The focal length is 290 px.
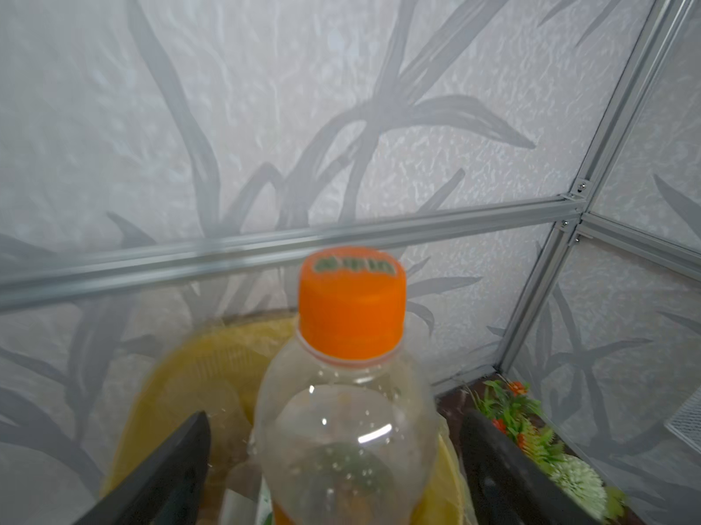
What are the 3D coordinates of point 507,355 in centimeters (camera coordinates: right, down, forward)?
(37.3, 20.9, 72.8)

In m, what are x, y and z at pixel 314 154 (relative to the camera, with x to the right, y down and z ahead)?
(-0.041, -0.111, 0.321)

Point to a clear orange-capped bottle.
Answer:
(349, 409)

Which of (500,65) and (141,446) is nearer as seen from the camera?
(141,446)

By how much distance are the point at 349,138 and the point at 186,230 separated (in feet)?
0.651

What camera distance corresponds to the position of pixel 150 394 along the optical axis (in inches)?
10.12

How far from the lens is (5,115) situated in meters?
0.204

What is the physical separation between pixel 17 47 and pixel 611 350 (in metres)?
0.837

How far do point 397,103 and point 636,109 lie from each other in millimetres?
405

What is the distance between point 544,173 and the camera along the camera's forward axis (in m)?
0.504

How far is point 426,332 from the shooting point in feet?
1.914

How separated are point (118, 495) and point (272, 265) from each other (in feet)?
0.904

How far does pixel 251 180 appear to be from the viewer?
30.5 cm

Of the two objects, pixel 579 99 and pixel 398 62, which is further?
pixel 579 99

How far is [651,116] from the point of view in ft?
1.526

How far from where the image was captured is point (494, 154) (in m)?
0.437

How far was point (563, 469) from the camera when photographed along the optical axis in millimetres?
380

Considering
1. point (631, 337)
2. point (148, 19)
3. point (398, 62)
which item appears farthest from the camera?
point (631, 337)
